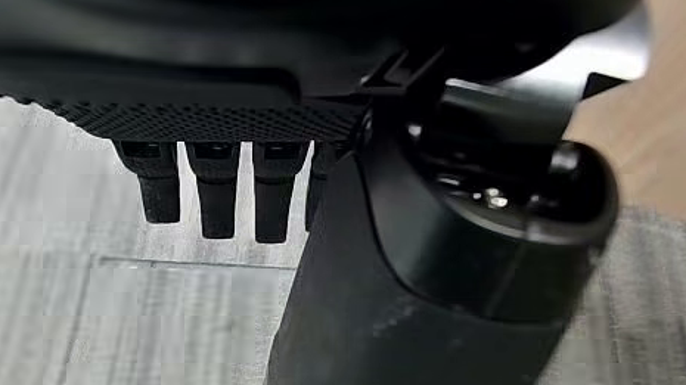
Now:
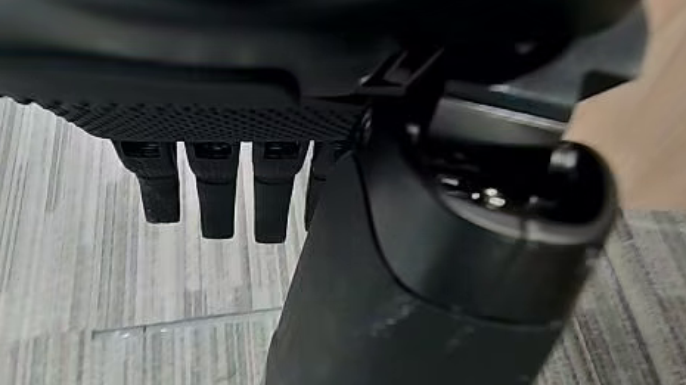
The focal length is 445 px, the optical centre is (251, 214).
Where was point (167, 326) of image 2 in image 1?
[174, 266]
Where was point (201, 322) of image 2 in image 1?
[209, 268]
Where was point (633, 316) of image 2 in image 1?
out of view
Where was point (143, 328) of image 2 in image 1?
[151, 263]
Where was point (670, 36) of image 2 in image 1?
out of view
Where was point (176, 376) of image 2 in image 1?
[175, 317]
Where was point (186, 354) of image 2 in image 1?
[189, 297]
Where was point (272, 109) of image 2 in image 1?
on the gripper
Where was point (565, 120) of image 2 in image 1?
on the gripper
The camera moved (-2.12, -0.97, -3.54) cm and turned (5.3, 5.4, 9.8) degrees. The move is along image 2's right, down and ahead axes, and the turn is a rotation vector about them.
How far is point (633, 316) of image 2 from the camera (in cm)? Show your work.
In image 1: out of view, so can't triangulate
Depth: about 47.3 cm
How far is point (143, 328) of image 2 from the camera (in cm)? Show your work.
In image 1: (151, 263)
Lens distortion: small
With the camera's turn undone = (151, 263) rotated by (-5.3, -5.4, -9.8) degrees = (118, 328)
Disparity in x = 118 - 143 = -25 px
Pixels from centre = 118 - 251 = -133 px
Depth = (focal length * move right - pixels from centre * move ahead) / disparity = (445 * (-2.12) - (-133) * (-3.54)) / (-25) = (-943.4 - 470.82) / (-25) = -1414.22 / (-25) = 56.6 cm
